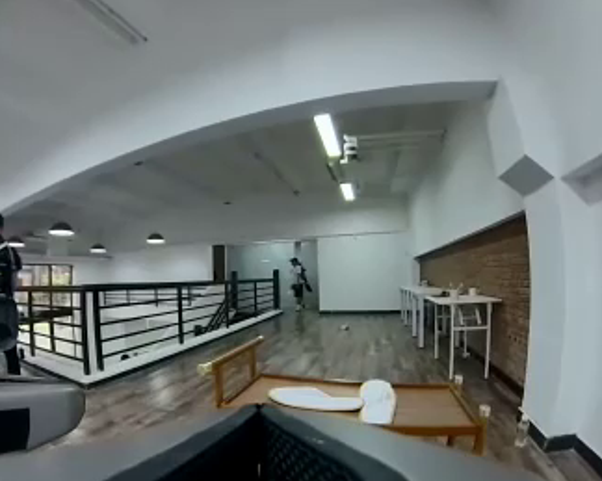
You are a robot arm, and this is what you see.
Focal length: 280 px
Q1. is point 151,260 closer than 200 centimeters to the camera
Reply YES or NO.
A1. NO.

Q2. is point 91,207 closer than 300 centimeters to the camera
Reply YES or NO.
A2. NO.

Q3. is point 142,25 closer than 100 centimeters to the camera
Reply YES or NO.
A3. NO.

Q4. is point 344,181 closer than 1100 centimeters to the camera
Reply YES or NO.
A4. YES.

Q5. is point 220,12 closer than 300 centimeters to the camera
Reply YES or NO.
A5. YES.

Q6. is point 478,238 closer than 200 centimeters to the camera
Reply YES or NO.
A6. NO.

